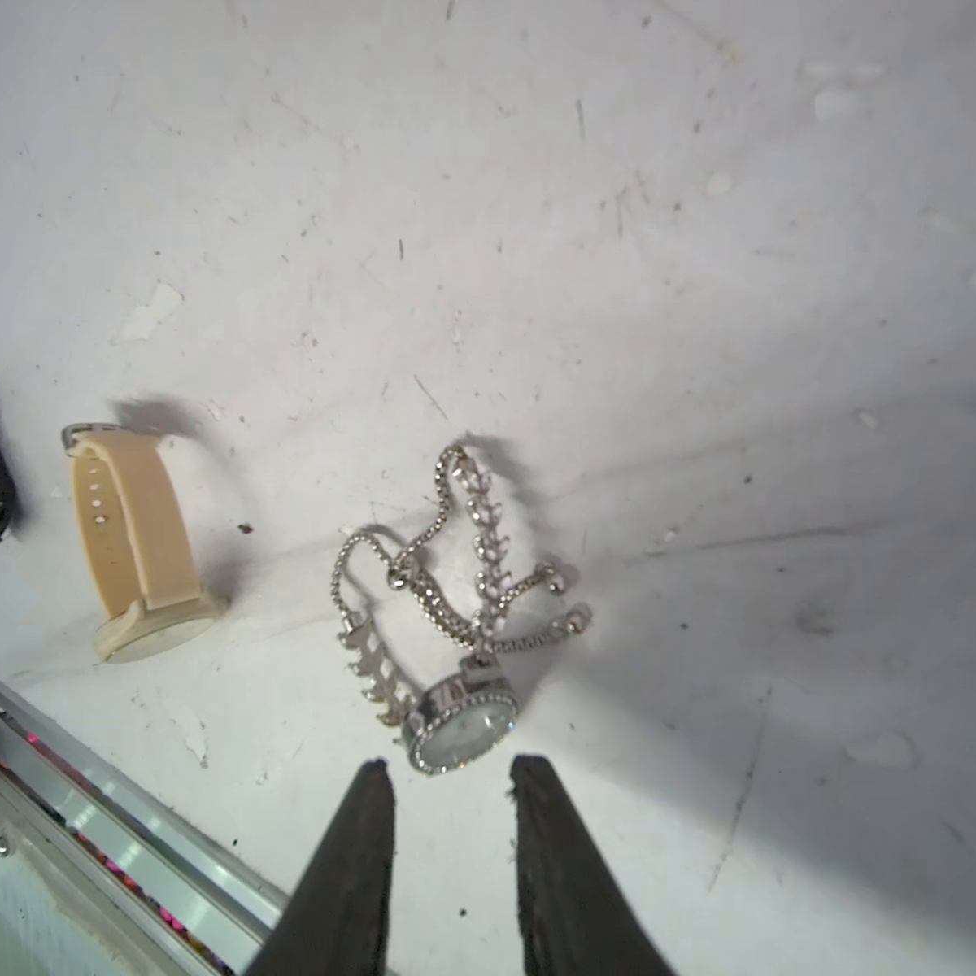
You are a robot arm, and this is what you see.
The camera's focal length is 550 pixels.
**Should the gripper head left in the camera's view if it wants to get sideways closer to the beige watch at (158, 601)?**
yes

**If the camera swivels sideways, in which direction, left or right, is the beige watch at (158, 601) lost before it is ever centred?**
right

